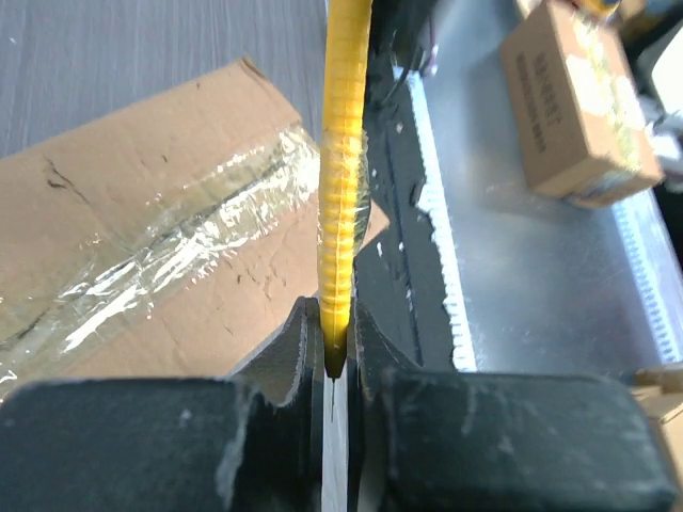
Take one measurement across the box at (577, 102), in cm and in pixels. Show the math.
Real span: about 17.0 cm
Opposite edges: (516, 122), (631, 86)
Span in the image = sqrt((631 - 516)^2 + (122 - 86)^2) = 121 px
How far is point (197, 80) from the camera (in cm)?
28.0
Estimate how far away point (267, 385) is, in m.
0.075
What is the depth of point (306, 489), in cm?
7.1
